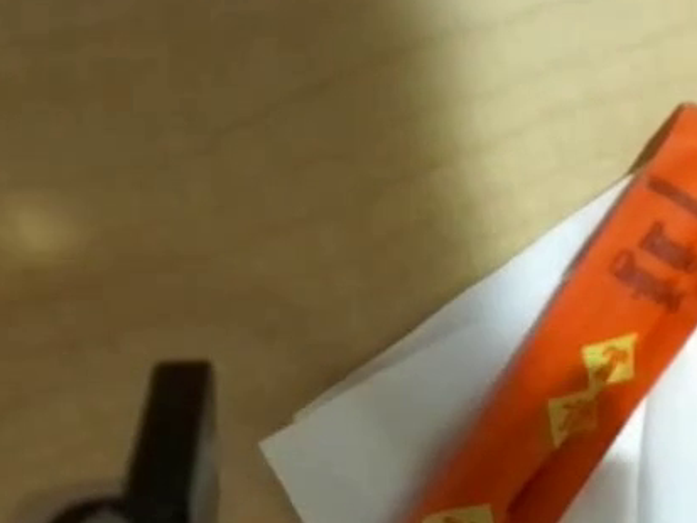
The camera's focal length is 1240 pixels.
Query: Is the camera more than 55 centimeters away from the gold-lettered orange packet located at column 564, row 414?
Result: No.
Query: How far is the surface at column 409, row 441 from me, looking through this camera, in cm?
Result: 24.2
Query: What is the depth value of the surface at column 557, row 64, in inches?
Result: 8.9
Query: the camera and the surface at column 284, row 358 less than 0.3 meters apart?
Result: Yes.
